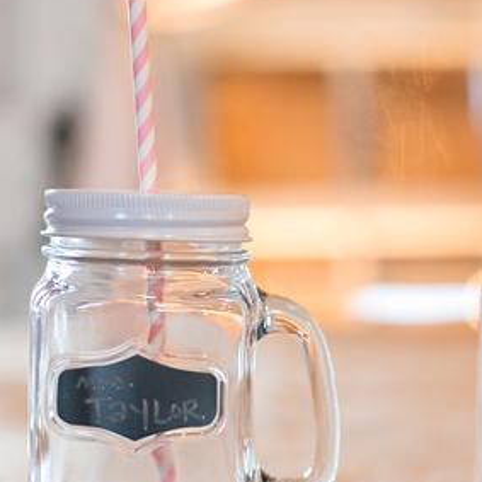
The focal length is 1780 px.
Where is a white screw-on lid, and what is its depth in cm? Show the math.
Location: (147, 215)
Edge pixels: (45, 212), (246, 218)
Apparent size = √((246 - 45)² + (218 - 212)²) = 201 px
Physical size ≈ 7.0 cm
Distance from the camera = focal length · physical size / apparent size = 1780 · 7.0 / 201 = 62.0 cm
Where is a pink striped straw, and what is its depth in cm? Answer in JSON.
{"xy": [147, 186], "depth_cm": 65.2}
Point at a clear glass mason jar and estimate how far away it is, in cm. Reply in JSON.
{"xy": [155, 392], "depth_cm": 62.0}
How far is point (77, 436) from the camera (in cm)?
62.9
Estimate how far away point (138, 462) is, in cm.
62.7
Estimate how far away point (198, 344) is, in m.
0.633
